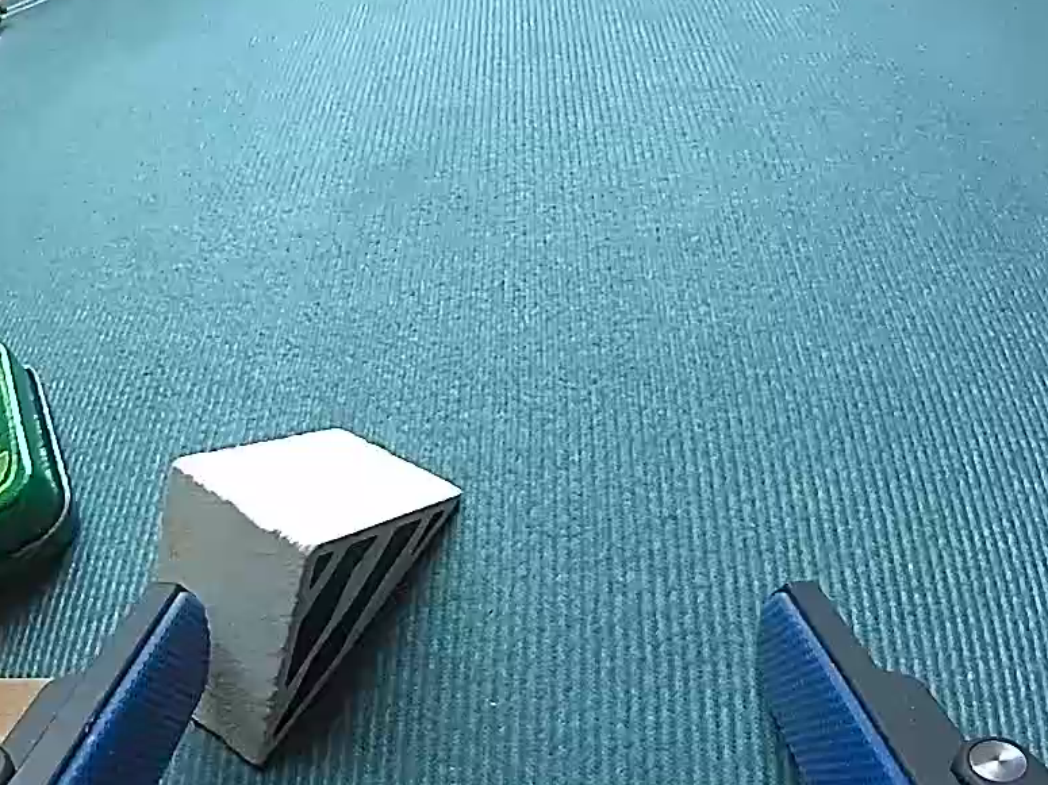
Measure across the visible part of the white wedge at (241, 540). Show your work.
True size ~ 3.8 cm
Endpoints: (166, 483), (363, 633)
Size in pixels = sqrt((363 - 166)**2 + (633 - 483)**2) = 248 px
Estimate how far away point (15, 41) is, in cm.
34.9
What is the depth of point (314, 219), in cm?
20.3
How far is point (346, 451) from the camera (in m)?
0.144
